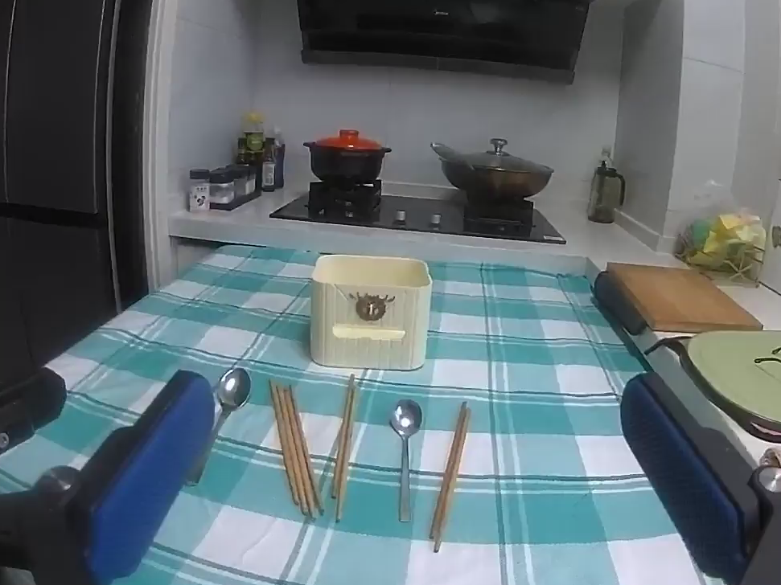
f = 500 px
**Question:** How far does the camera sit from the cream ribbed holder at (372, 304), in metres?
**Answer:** 0.624 m

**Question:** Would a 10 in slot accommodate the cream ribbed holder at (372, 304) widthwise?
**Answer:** yes

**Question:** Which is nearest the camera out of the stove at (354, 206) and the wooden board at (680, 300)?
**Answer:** the wooden board

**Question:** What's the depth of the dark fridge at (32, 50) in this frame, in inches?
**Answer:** 39.4 in

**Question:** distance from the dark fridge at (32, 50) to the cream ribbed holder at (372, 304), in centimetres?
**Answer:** 122.6 cm

